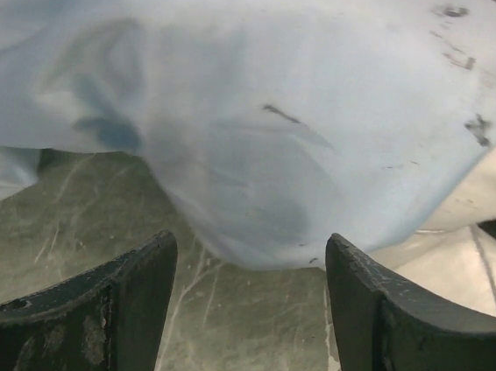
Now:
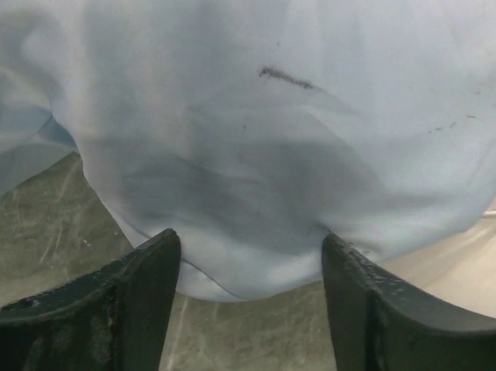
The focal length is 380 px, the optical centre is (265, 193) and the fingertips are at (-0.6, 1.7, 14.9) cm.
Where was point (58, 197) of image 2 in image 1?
[56, 197]
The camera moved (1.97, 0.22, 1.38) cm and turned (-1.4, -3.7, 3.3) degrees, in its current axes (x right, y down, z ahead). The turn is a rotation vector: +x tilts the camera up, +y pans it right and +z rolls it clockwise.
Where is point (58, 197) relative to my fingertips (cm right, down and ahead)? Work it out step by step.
In image 1: (56, 197)
Lens distortion: small
Without the rotation = (56, 197) rotated by (1.4, 3.7, -3.3) degrees = (87, 199)
Disparity in x = 87 - 58 = 29 px
Pixels from centre = 87 - 265 = -178 px
Depth = (focal length × move right - pixels from centre × move ahead) / disparity = (380 × 1.97 - (-178) × 1.38) / 29 = (748.6 - (-245.64)) / 29 = 994.24 / 29 = 34.3 cm
Right of the camera ≈ -18.9 cm
Down from the camera ≈ 0.4 cm
From the fingertips = (right, down, depth) - fingertips = (-18.9, 0.4, 34.3) - (-0.6, 1.7, 14.9) = (-18.3, -1.3, 19.4) cm
Between the fingers? no
